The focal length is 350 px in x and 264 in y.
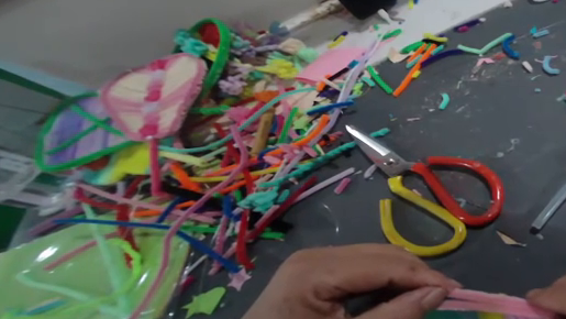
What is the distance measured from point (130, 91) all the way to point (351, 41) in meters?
0.302

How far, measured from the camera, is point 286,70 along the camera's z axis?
0.563 m

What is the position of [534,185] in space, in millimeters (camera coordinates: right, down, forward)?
(185, 30, 235)

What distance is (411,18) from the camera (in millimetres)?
496

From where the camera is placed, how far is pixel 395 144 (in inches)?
14.58

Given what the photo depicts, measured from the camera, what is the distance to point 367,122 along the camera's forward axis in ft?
1.388

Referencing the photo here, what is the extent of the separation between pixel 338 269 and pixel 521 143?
8.21 inches

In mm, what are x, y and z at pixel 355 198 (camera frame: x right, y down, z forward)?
(64, 52, 369)

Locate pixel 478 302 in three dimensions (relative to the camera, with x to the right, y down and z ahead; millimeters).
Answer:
(91, 102, 164)

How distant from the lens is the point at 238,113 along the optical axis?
0.559 metres

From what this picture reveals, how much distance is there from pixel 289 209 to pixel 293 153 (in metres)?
0.081

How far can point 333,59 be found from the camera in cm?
53.9

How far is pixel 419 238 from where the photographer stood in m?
0.284

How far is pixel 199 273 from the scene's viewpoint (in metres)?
0.443

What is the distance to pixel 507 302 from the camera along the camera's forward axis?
0.156 m
